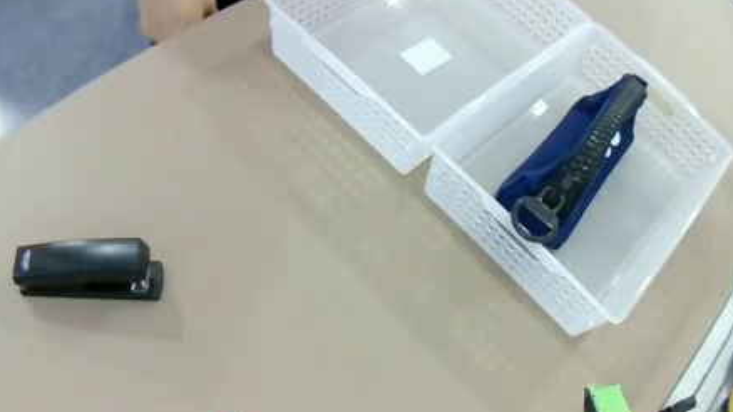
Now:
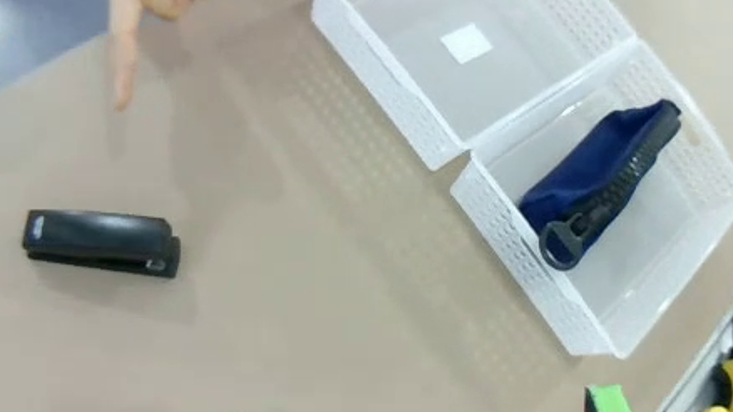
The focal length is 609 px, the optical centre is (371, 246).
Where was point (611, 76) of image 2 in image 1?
[576, 64]
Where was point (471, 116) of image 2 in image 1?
[434, 116]
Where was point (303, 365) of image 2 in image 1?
[293, 372]
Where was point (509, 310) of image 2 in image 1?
[500, 299]
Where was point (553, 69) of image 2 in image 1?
[516, 68]
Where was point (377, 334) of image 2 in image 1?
[365, 334]
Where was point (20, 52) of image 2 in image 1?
hidden
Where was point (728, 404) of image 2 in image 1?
out of view
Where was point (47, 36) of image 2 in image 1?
hidden
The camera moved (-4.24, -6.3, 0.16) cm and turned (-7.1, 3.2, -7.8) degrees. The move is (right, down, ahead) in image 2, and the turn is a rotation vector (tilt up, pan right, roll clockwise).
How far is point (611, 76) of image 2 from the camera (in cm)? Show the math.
Match in image 1: (576, 64)
Lens distortion: too large to triangulate
Depth ≈ 63.6 cm
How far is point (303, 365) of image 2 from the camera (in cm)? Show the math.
Match in image 1: (293, 372)
Lens distortion: small
With the camera's turn undone = (293, 372) rotated by (7.1, -3.2, 7.8) degrees = (249, 282)
Disparity in y = 282 − 365 = -83 px
Pixels from centre = 282 − 246 = 36 px
Depth = (focal length × move down − pixels from centre × move ahead) ÷ disparity = (609 × (-6.3) − 36 × 0.16) ÷ (-83) = (-3836.7 − 5.76) ÷ (-83) = -3842.46 ÷ (-83) = 46.3 cm
